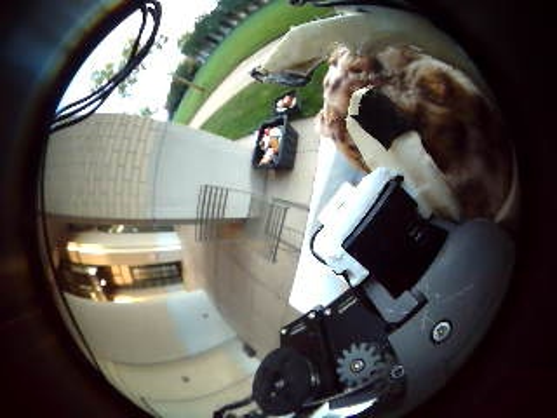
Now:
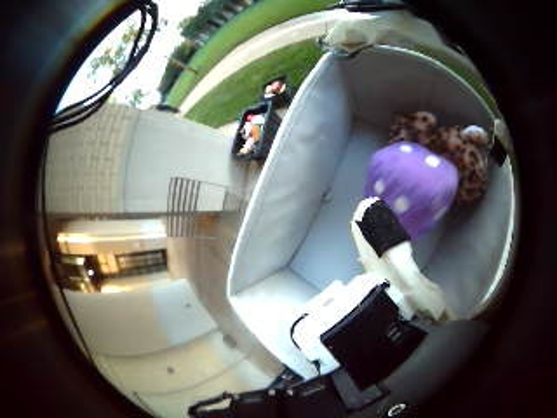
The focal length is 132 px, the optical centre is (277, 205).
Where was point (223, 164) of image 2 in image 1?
[246, 174]
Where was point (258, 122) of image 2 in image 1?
[275, 135]
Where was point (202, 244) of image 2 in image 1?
[222, 255]
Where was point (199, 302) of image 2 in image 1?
[217, 311]
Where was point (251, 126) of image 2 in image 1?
[269, 138]
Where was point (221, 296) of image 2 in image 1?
[242, 305]
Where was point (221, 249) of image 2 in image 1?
[243, 258]
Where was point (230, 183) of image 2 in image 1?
[254, 192]
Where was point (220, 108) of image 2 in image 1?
[233, 124]
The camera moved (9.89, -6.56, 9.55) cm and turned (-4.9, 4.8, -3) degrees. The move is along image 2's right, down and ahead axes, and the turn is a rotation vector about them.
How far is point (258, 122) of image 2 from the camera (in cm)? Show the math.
In image 1: (275, 135)
Lens distortion: too large to triangulate
Estimated depth ≈ 105.7 cm
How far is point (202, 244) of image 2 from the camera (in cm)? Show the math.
In image 1: (222, 255)
Lens distortion: too large to triangulate
Estimated depth ≈ 226.6 cm
